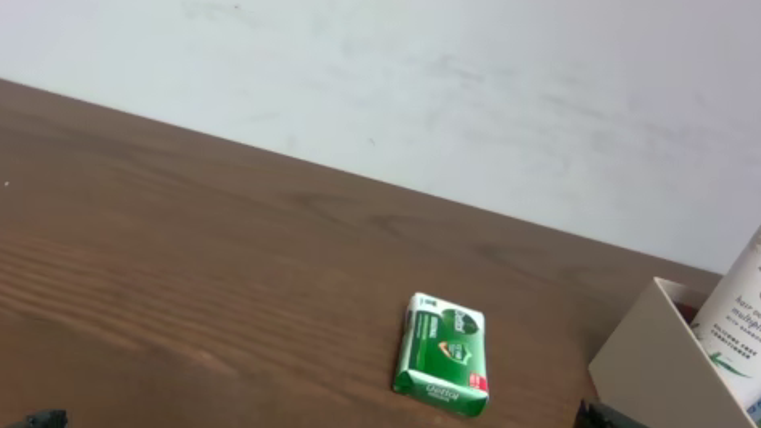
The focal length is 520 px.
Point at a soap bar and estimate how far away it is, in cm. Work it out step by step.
Location: (440, 370)
Endpoints: (403, 341), (484, 368)
Size in the image = √((484 − 403)² + (368 − 341)²) = 85 px
True size ≈ 5.5 cm
Distance from the camera = focal length × true size ÷ size in the image = 520 × 5.5 ÷ 85 = 33.6 cm
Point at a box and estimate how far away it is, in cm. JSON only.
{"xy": [657, 382], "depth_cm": 32.5}
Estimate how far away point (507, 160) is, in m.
0.59
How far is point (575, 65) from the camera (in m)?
0.53
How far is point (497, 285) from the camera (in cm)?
48.7
